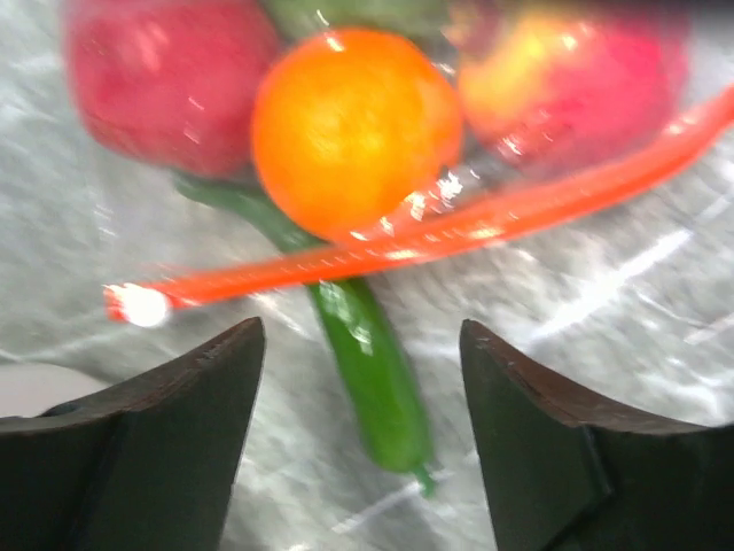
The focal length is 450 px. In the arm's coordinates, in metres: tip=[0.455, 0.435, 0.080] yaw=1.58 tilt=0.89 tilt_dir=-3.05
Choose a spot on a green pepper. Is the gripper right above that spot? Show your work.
Green pepper: pixel (367, 355)
Going straight down, the gripper lands at: (374, 318)
Gap right in the picture ≈ -0.002 m
Gap up in the picture ≈ -0.015 m
Picture right, in the arm's axes = (cos(yaw), sin(yaw)) = (cos(1.58), sin(1.58)) = (-0.009, 1.000)
Picture up, in the arm's axes = (-sin(yaw), cos(yaw)) = (-1.000, -0.009)
Move = gap right × picture right + gap up × picture up = -0.002 × (-0.009, 1.000) + (-0.015) × (-1.000, -0.009) = (0.015, -0.002) m
Goal = tip + move = (0.455, 0.435) + (0.015, -0.002) = (0.470, 0.433) m
Length of the move = √(0.015² + (-0.002)²) = 0.015 m
Lined up (within 0.02 m)? 0.015 < 0.02, so yes
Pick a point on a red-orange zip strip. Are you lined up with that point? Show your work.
Red-orange zip strip: pixel (435, 234)
Going straight down, the gripper lands at: (374, 318)
Gap right in the picture ≈ 0.025 m
Gap up in the picture ≈ 0.032 m
Picture right, in the arm's axes = (cos(yaw), sin(yaw)) = (cos(1.58), sin(1.58)) = (-0.009, 1.000)
Picture up, in the arm's axes = (-sin(yaw), cos(yaw)) = (-1.000, -0.009)
Move = gap right × picture right + gap up × picture up = 0.025 × (-0.009, 1.000) + 0.032 × (-1.000, -0.009) = (-0.032, 0.025) m
Goal = tip + move = (0.455, 0.435) + (-0.032, 0.025) = (0.423, 0.460) m
Length of the move = √((-0.032)² + 0.025²) = 0.041 m
Lined up (within 0.02 m)? 0.041 ≥ 0.02, so no
